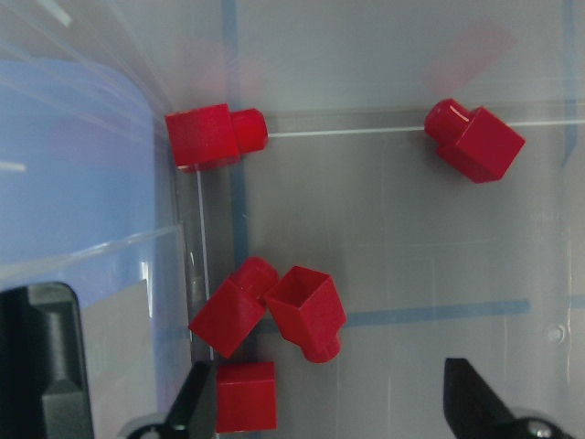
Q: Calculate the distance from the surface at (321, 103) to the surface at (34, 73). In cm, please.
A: 17.6 cm
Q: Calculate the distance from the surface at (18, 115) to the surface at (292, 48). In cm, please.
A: 11.8 cm
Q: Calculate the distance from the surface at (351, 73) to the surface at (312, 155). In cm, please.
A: 7.0 cm
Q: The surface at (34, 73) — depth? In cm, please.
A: 13.4 cm
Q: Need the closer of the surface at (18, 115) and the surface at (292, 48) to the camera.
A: the surface at (18, 115)
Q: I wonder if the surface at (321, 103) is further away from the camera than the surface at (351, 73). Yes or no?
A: yes
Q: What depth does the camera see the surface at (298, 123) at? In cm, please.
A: 28.7 cm
